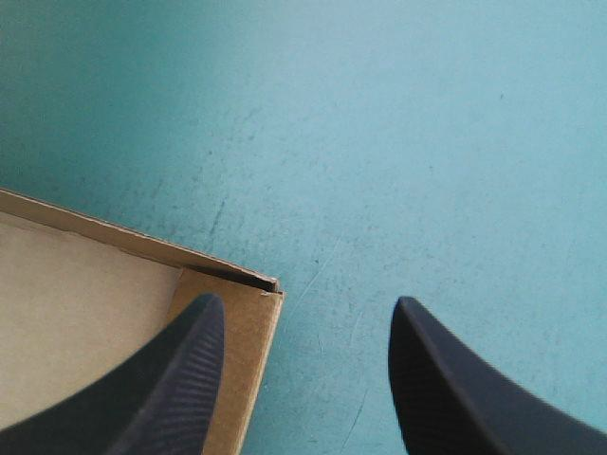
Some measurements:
Please tell me whether the spot at pixel (x=90, y=400) or the spot at pixel (x=304, y=63) is farther from the camera.
The spot at pixel (x=304, y=63).
Tell me the distance between the spot at pixel (x=432, y=157) and the spot at pixel (x=526, y=271). Round it.
That's roughly 4 inches.
Say the depth of the spot at pixel (x=31, y=21). Round it.
Looks like 13 inches.
Can you tell how far the spot at pixel (x=432, y=157) is from the camera? Round it.
It's roughly 15 inches from the lens.
